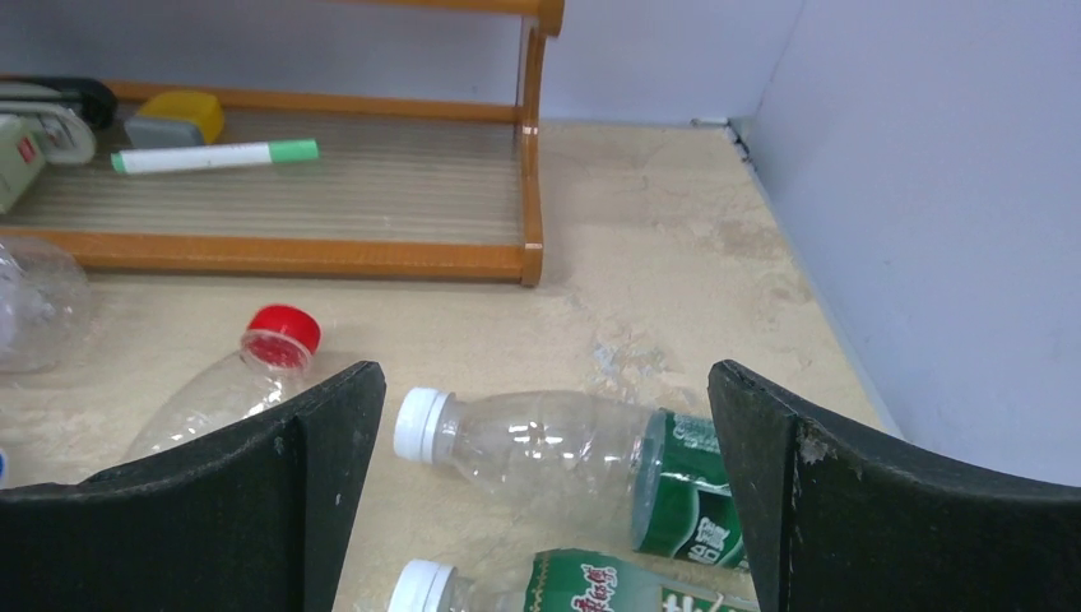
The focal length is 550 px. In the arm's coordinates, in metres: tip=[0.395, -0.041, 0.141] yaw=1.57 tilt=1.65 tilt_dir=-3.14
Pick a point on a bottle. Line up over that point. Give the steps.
Bottle: at (606, 466)
Spot straight below the gripper: (524, 547)
Gap right in the picture ≈ 0.030 m
Gap up in the picture ≈ 0.014 m
Picture right, in the arm's axes = (cos(yaw), sin(yaw)) = (cos(1.57), sin(1.57)) = (0.001, 1.000)
Picture up, in the arm's axes = (-sin(yaw), cos(yaw)) = (-1.000, 0.001)
Move = gap right · picture right + gap up · picture up = 0.030 · (0.001, 1.000) + 0.014 · (-1.000, 0.001) = (-0.014, 0.030) m
Target = tip + move = (0.395, -0.041) + (-0.014, 0.030) = (0.381, -0.011) m
Length of the move = √((-0.014)² + 0.030²) = 0.033 m
Lined up to begin with (within 0.02 m)? 0.033 ≥ 0.02, so no
